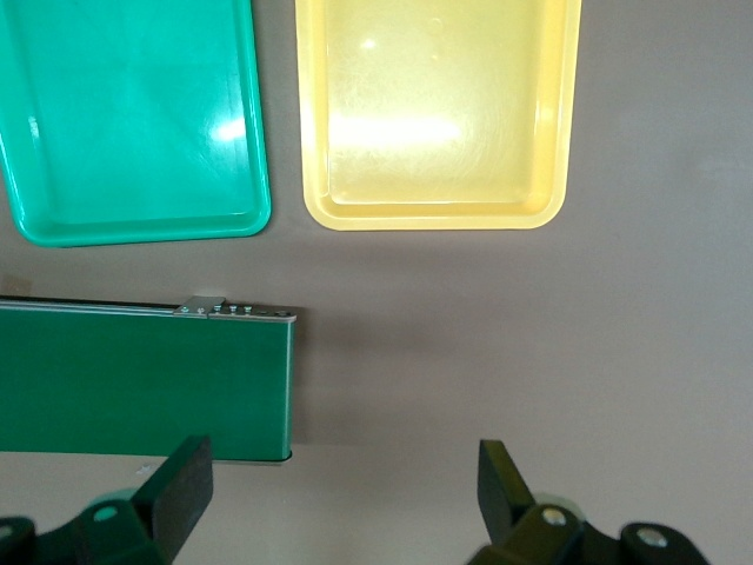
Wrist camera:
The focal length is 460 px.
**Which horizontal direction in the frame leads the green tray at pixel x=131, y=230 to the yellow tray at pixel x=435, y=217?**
right

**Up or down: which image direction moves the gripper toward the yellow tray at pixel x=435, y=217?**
up

